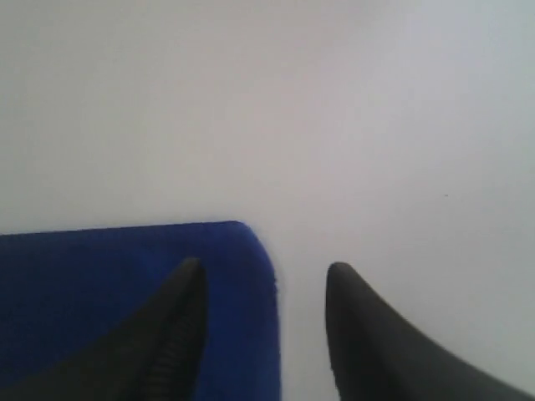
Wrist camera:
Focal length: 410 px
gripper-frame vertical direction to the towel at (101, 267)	down
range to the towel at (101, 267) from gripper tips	3.7 in
